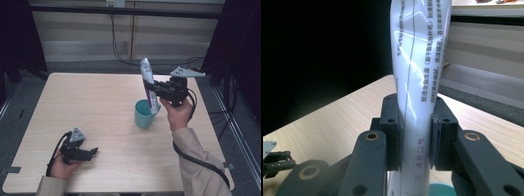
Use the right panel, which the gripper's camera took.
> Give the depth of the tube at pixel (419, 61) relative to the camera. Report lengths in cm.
7.8 cm.
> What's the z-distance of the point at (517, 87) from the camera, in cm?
159.4 cm.
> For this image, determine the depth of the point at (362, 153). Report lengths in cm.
6.1 cm.
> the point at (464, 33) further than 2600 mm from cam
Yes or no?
No.
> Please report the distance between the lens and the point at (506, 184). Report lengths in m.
0.047 m.
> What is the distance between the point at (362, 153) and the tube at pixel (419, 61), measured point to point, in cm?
4.5 cm.
